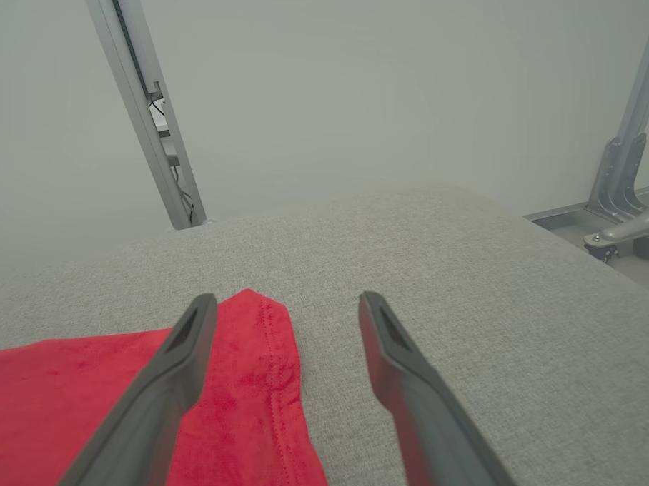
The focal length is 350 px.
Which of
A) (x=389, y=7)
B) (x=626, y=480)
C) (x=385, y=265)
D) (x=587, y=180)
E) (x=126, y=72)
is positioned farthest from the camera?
(x=587, y=180)

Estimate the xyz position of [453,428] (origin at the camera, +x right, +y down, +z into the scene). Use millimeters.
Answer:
(23, 33, 63)

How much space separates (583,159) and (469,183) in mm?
286

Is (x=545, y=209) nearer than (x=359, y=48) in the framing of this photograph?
No

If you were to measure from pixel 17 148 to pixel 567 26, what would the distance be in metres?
1.006

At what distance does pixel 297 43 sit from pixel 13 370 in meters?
0.600

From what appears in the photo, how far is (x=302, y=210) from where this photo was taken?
0.407 m

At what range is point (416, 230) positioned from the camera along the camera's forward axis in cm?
33.7

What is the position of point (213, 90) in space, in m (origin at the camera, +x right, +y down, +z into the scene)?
(-0.189, -0.258, 0.599)

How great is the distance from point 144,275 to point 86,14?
457mm

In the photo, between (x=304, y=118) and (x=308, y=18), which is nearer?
(x=308, y=18)

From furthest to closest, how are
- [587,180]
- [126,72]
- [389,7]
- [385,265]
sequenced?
[587,180] → [389,7] → [126,72] → [385,265]

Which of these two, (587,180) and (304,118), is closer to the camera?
(304,118)

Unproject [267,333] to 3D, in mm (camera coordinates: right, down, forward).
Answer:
(-33, 52, 196)

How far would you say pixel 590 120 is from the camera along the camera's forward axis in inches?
32.87

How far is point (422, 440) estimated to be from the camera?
2.48 inches

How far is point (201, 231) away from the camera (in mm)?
389

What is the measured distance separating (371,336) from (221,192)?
25.26 inches

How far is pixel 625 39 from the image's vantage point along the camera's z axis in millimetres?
768

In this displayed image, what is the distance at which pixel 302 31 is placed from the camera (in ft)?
1.965

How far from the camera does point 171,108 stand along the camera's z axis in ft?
1.947

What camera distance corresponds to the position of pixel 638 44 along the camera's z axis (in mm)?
781

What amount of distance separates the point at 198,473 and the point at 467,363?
0.153 meters
